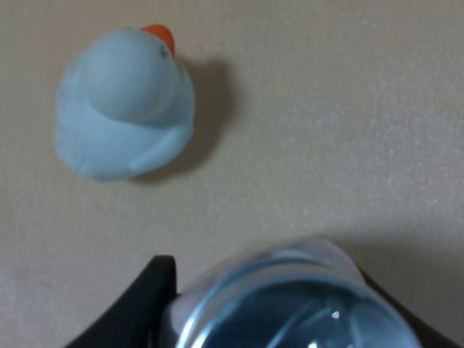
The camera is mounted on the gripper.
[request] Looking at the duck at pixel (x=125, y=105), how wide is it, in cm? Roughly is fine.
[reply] It's about 5 centimeters across.
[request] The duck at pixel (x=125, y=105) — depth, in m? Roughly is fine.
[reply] Approximately 0.14 meters.
